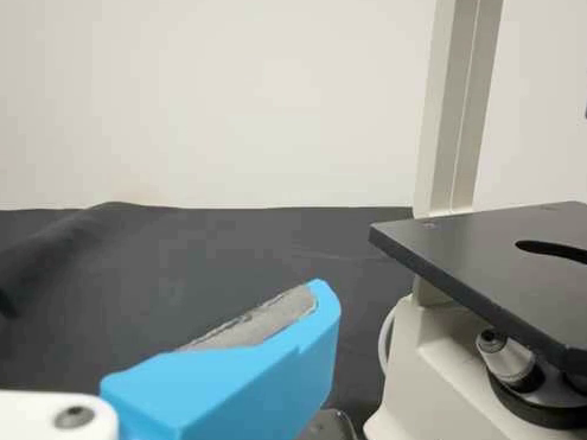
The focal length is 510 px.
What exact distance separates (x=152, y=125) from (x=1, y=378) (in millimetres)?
653

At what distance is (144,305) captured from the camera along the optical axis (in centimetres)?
66.6

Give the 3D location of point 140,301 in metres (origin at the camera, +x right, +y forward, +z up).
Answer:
(-0.204, 0.676, -0.109)

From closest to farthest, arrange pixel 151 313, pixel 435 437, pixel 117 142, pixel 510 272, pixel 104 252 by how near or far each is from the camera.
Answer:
pixel 510 272 < pixel 435 437 < pixel 151 313 < pixel 104 252 < pixel 117 142

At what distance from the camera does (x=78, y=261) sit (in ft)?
2.584

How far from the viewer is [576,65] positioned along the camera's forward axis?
38.91 inches

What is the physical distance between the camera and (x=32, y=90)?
1016mm

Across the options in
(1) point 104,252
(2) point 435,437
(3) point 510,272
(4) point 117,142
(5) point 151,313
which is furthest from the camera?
(4) point 117,142

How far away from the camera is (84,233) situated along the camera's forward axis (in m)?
0.872

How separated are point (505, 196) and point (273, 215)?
46.8 cm

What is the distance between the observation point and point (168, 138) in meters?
1.059

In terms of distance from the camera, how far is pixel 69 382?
0.506m

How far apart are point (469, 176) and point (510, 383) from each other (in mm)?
177

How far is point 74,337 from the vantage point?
0.584 m

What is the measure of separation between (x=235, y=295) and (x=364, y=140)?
20.17 inches

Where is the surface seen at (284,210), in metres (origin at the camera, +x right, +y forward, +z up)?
(-0.020, 1.080, 0.020)

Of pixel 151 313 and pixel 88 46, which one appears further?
pixel 88 46

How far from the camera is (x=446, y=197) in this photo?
428 millimetres

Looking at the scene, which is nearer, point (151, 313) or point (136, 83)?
point (151, 313)

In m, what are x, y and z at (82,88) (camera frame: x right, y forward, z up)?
(-0.422, 1.019, 0.263)

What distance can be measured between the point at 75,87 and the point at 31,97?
0.093 m

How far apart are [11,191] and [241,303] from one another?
0.688m

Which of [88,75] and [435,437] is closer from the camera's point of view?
[435,437]
